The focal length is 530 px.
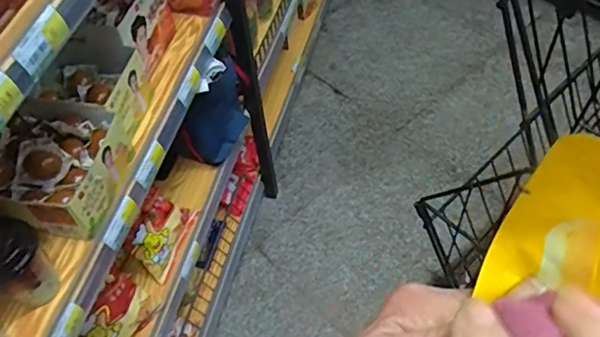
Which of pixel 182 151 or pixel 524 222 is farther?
pixel 182 151

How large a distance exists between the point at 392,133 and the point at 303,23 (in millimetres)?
548

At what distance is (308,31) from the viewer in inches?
76.67

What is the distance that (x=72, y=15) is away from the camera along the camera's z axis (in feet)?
2.00

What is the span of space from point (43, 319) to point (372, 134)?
48.15 inches

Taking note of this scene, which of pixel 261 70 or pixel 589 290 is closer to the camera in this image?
pixel 589 290

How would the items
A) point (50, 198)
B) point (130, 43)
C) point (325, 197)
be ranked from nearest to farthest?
point (50, 198) → point (130, 43) → point (325, 197)

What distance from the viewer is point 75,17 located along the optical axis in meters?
0.62

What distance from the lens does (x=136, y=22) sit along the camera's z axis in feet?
2.87

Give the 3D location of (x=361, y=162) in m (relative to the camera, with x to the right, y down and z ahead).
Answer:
(0.192, -0.019, 1.671)

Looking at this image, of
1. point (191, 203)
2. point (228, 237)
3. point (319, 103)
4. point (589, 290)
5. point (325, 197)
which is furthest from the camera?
point (319, 103)

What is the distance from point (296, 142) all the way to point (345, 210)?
32.8 centimetres

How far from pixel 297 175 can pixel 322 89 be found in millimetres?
431

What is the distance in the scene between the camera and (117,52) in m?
0.85

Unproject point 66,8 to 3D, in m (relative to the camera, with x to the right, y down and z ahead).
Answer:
(-0.262, -0.180, 0.598)

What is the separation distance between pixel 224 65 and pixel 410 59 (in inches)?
40.92

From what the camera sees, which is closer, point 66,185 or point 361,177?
point 66,185

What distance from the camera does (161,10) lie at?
94.9 centimetres

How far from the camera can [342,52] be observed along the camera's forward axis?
6.817ft

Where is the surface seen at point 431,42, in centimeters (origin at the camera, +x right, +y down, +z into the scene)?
(47.1, -44.9, 190.4)

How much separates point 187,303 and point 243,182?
36.9 cm

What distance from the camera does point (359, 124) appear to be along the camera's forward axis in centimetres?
178.6

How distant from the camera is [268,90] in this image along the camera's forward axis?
66.82 inches
